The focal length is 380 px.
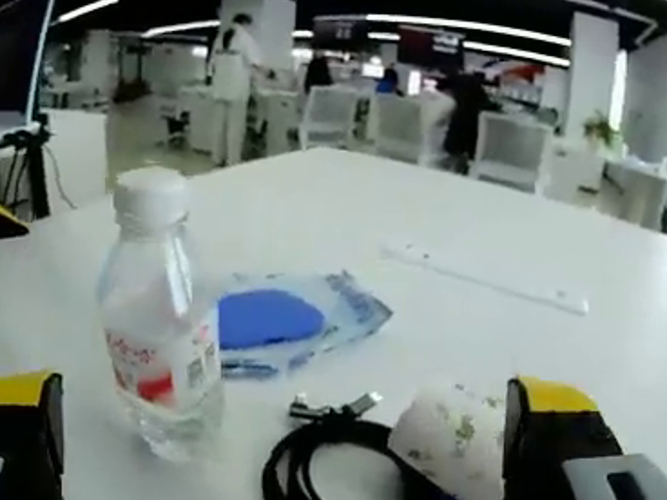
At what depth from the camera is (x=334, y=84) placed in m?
3.255

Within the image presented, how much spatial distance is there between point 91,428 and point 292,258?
12.46 inches

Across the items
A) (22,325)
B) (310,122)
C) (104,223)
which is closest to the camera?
(22,325)

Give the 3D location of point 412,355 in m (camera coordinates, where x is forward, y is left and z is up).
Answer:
(0.333, -0.073, -0.096)

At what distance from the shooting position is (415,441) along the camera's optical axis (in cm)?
18.6

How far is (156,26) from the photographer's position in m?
4.669

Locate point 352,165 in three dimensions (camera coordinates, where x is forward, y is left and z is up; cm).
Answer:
(98.3, -5.2, 21.8)

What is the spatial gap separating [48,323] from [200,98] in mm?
4066

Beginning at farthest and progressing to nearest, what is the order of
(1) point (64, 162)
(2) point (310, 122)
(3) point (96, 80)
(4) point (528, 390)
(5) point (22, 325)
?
(3) point (96, 80) → (2) point (310, 122) → (1) point (64, 162) → (5) point (22, 325) → (4) point (528, 390)

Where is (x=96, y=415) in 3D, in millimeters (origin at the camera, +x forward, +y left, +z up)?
(215, 160, -123)

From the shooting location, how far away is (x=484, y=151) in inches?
84.85

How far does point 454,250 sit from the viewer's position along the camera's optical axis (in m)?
0.551

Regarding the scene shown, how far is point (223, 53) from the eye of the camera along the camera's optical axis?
3102 millimetres

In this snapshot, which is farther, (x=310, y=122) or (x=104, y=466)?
(x=310, y=122)

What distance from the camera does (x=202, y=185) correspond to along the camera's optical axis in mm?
704

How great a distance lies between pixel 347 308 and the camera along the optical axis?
0.367 metres

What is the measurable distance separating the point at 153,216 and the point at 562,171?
310.0 cm

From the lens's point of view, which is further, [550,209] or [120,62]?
[120,62]

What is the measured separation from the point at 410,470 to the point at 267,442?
0.315 ft

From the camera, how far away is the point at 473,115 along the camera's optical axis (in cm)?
226.4

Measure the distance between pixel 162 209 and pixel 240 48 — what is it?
11.618 ft

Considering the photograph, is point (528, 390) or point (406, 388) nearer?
point (528, 390)

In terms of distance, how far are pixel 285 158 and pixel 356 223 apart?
453mm
